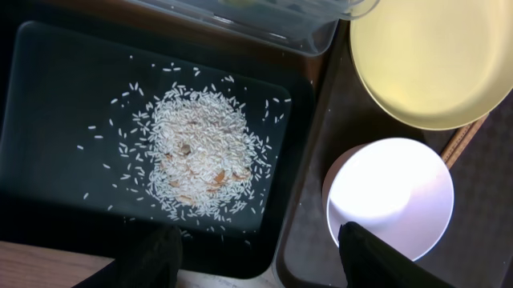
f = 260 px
the white bowl located at x=389, y=190 depth along approach from the fingertips = 15.4 cm
fingertips to the black tray located at x=46, y=221 along approach axis = 11.1 cm
the black tray located at x=46, y=221 lateral side relative to the gripper = left
the white bowl located at x=389, y=190 sideways distance from gripper = right 13.9 cm
